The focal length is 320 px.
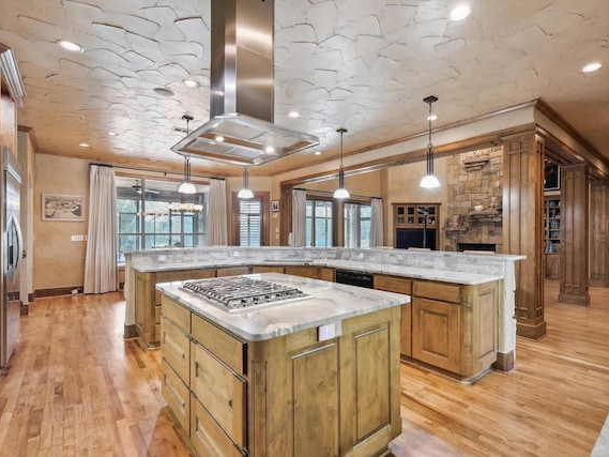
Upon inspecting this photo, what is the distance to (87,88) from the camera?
3483 mm

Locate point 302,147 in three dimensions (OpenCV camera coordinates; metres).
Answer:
(-0.01, -0.53, 2.10)

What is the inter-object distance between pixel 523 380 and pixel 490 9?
295 cm

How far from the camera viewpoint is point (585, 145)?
5.24 m

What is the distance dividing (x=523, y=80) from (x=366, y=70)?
5.11 feet

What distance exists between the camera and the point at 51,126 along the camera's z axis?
15.9 feet

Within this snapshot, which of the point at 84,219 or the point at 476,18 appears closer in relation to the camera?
the point at 476,18

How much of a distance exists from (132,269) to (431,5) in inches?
163

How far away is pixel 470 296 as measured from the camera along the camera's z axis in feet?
8.68

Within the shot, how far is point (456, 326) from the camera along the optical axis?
2697mm

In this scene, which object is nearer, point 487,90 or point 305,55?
point 305,55

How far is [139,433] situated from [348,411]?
1.44 m

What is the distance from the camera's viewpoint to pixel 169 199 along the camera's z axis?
7.91 metres

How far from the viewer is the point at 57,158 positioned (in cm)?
650

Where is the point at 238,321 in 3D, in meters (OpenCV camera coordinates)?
(-0.30, 0.43, 1.50)

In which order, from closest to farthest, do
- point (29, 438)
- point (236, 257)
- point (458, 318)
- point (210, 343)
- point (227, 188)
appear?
point (210, 343) < point (29, 438) < point (458, 318) < point (236, 257) < point (227, 188)

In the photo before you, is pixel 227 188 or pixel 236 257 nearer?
pixel 236 257

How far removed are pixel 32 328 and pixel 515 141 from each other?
6.52 meters

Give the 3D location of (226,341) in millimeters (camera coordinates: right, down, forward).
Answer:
(-365, 535, 1523)

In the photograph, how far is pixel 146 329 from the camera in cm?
364

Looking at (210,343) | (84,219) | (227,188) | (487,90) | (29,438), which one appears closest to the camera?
(210,343)

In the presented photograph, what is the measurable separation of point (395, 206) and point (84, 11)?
8355 millimetres

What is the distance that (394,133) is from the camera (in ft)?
15.6
